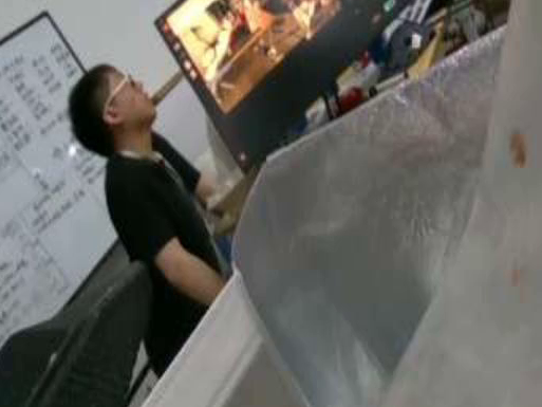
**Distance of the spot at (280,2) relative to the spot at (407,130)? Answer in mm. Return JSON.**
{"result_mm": 1211}

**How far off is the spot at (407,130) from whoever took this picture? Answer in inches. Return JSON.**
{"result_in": 10.5}

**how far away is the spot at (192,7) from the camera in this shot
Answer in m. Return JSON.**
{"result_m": 1.348}

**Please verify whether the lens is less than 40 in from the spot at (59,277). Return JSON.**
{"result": false}

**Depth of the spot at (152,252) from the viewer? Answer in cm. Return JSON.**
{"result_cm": 167.3}

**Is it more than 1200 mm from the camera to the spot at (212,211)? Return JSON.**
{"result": true}

